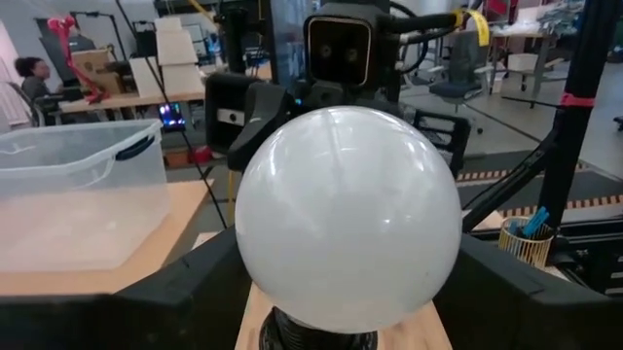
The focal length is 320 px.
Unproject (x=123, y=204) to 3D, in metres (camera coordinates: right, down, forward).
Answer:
(-0.417, 0.058, 0.684)

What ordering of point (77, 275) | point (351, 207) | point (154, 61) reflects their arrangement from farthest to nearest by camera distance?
point (154, 61) > point (77, 275) > point (351, 207)

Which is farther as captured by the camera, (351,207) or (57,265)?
(57,265)

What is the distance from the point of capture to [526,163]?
1.907 feet

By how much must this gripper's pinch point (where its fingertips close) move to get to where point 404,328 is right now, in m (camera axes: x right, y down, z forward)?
(0.139, 0.229, 0.410)

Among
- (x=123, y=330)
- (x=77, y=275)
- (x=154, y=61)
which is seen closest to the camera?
(x=123, y=330)

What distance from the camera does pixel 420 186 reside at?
72 mm

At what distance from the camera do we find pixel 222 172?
8.044ft

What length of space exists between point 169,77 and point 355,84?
220.8cm

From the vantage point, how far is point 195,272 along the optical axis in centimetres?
6.6

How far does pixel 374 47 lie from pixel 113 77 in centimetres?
256.9

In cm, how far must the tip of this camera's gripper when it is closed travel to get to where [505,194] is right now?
59.5

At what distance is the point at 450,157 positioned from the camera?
0.654ft

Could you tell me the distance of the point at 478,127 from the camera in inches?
153.67

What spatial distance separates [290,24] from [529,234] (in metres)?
0.80

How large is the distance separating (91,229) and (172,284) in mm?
715

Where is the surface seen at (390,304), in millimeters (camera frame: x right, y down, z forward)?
(17, 28, 71)

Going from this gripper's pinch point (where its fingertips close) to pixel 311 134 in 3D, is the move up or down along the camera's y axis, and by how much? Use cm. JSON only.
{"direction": "up", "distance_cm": 3.0}

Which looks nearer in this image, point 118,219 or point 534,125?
point 118,219

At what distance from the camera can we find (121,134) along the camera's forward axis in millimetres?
803

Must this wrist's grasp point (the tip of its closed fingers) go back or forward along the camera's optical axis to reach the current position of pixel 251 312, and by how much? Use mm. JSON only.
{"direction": "forward", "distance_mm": 473}

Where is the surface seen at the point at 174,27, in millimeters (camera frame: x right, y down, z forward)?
(-900, -973, 2021)

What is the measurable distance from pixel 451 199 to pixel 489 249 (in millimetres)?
19

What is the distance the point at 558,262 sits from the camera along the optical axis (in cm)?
61.6

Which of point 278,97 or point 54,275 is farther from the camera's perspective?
point 54,275

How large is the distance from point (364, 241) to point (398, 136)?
2.8cm

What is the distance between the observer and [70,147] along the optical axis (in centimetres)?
83.1
